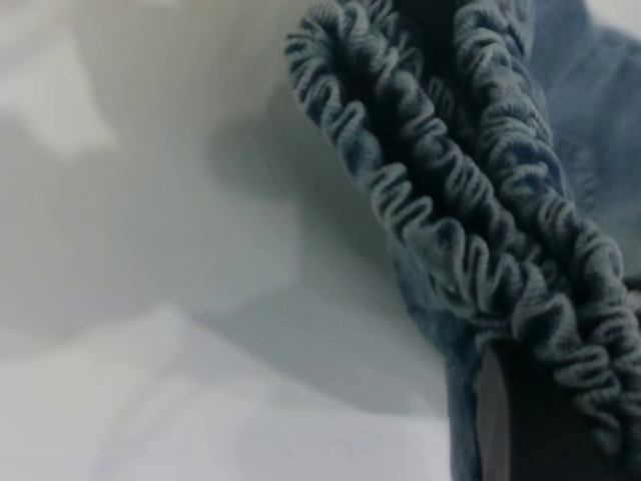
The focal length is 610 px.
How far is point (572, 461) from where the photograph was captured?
85mm

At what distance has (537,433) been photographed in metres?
0.092

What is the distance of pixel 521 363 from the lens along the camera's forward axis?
0.376ft

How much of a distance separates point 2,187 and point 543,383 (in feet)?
0.553

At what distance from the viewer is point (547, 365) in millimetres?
115

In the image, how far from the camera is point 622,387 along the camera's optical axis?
0.105 meters

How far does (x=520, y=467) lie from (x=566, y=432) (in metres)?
0.015

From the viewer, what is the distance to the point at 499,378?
0.113 metres

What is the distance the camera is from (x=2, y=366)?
20.3 cm

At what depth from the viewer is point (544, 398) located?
10.3cm

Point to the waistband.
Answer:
[471, 200]

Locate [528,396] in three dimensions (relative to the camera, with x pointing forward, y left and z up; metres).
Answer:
(0.103, -0.033, -0.025)

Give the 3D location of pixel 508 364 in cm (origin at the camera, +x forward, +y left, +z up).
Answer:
(11.5, -3.4, -2.2)
